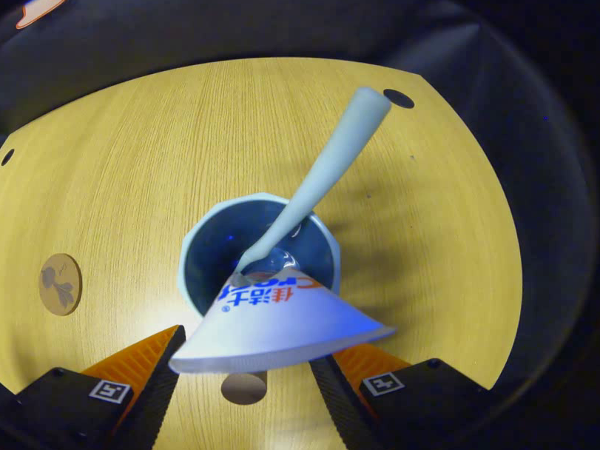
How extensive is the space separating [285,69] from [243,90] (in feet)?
0.345

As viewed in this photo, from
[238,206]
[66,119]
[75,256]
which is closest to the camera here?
[238,206]

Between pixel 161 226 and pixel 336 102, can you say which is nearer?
pixel 161 226

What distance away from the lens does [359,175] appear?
250mm

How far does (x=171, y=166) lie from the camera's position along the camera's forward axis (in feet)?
0.755

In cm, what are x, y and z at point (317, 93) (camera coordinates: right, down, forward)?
(3.8, -21.6, 30.1)

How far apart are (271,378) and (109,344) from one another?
0.165m

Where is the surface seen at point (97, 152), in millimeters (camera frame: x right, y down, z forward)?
(-276, -122, 229)

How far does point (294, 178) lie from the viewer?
0.785 ft

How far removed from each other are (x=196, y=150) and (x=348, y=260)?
0.695 ft

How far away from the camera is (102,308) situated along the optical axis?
162 mm

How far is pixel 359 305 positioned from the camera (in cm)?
20.0

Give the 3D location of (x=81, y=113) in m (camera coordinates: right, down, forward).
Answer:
(-0.404, -0.262, 0.261)

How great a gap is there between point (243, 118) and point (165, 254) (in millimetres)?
207

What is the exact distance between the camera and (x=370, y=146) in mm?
269

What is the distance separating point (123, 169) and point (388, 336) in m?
0.360

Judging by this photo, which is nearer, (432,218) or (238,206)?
(238,206)

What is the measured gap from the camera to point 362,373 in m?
0.083

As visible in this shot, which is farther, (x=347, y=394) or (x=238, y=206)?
(x=238, y=206)

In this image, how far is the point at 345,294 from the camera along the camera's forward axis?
20.2 centimetres

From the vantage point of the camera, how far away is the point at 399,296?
20.6 centimetres

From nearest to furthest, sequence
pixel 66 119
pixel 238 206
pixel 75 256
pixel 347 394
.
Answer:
pixel 347 394 < pixel 238 206 < pixel 75 256 < pixel 66 119

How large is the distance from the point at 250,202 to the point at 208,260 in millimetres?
46
